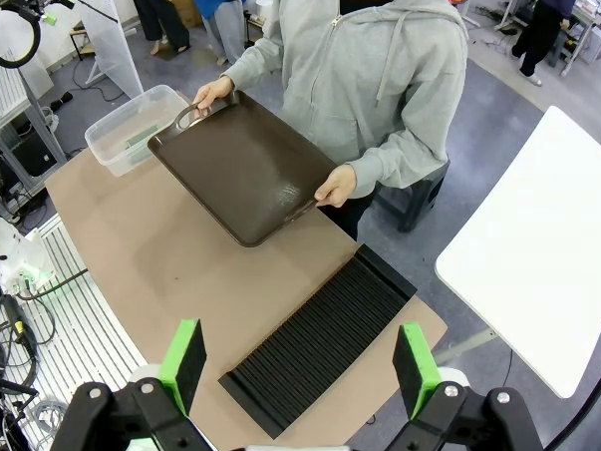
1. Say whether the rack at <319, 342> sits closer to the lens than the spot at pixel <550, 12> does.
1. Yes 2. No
1. Yes
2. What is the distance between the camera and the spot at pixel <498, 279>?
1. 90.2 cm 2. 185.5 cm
1. 90.2 cm
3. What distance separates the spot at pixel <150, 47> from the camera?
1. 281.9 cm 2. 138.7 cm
1. 281.9 cm
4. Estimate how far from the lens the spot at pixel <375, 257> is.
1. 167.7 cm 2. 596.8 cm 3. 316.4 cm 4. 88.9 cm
4. 88.9 cm
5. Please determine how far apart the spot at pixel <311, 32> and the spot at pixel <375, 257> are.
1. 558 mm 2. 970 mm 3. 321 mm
1. 558 mm
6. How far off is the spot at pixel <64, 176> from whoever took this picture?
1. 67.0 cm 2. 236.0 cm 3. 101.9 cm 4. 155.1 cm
3. 101.9 cm
